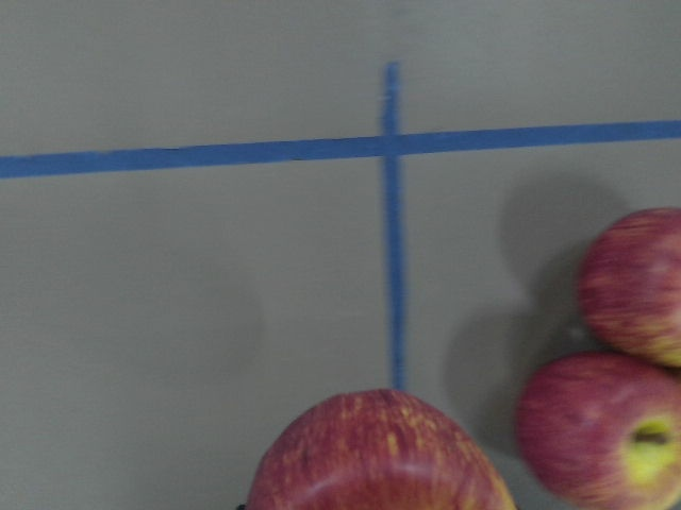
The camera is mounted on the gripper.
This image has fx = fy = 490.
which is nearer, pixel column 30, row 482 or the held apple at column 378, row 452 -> the held apple at column 378, row 452
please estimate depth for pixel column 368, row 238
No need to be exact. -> ~242 mm
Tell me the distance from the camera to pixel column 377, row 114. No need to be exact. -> ~240 mm
